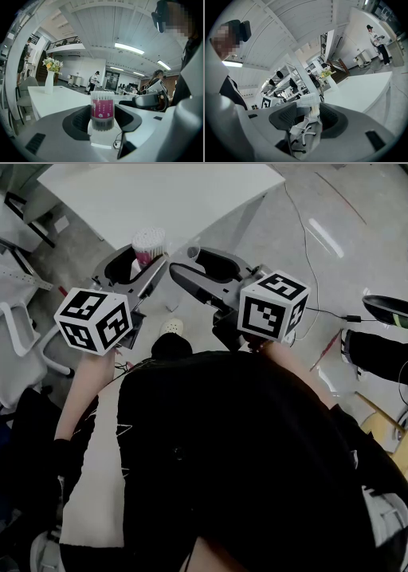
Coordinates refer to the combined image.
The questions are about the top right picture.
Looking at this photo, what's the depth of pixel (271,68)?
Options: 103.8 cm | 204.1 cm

204.1 cm

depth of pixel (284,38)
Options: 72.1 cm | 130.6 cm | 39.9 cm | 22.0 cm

130.6 cm

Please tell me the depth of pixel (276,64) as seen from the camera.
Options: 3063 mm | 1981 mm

1981 mm

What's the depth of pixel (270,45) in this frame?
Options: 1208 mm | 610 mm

1208 mm

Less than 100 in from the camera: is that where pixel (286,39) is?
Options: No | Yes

Yes

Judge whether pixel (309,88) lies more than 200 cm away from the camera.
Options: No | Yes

No

